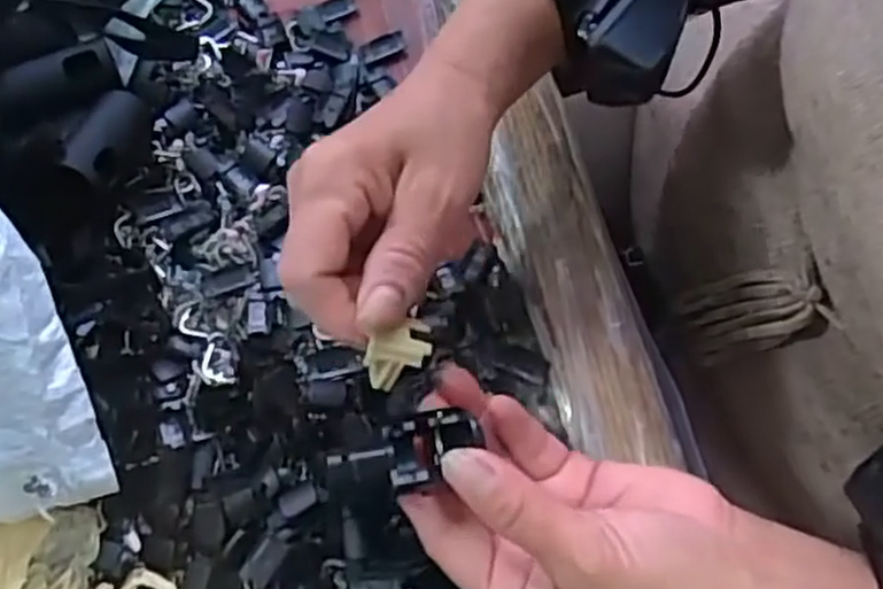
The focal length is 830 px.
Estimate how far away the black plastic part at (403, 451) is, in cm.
28.7
